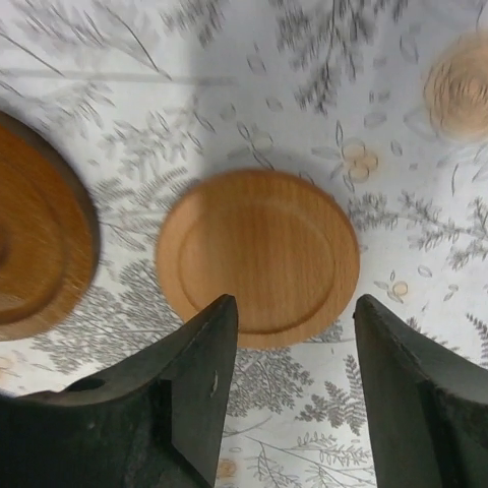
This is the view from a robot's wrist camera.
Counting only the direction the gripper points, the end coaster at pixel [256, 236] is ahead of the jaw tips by 45 mm.
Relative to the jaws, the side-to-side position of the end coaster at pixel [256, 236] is 17 mm left.
